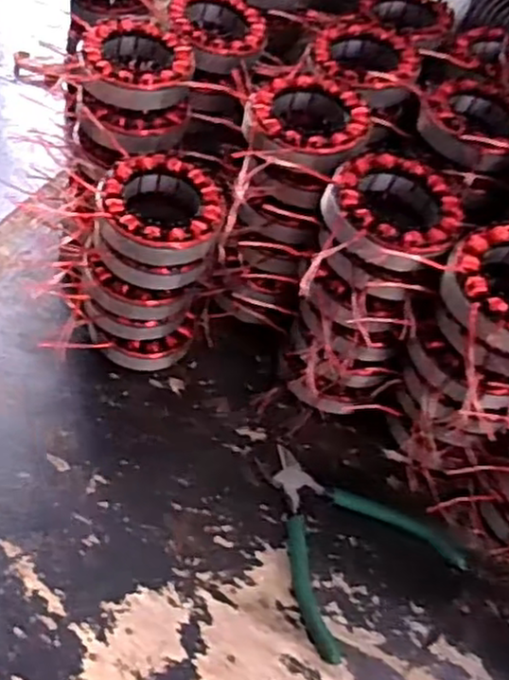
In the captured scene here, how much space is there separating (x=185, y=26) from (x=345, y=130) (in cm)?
16.2

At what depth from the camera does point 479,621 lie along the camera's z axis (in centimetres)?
51.4

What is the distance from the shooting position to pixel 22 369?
53.6 cm

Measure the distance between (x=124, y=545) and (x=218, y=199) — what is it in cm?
24.8

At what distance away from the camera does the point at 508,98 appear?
60.0 cm

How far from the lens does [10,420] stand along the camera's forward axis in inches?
19.90

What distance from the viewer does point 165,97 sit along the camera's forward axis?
524 mm

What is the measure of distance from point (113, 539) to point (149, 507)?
3.7 cm

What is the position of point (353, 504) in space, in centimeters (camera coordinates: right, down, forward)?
(6.7, 12.2, 54.3)

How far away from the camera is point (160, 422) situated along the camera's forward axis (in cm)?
54.7

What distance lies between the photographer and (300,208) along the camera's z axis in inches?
20.64

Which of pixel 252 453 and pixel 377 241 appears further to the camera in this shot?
pixel 252 453

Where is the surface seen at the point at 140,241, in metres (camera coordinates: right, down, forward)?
(-0.078, -0.065, 0.455)

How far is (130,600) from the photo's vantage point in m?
0.451

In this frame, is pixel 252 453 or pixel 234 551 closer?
pixel 234 551

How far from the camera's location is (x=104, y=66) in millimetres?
500

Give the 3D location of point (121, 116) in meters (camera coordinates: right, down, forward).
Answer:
(-0.104, -0.169, 0.519)

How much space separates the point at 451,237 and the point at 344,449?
0.193 m

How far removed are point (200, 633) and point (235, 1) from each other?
499mm

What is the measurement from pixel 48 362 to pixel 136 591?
196 mm
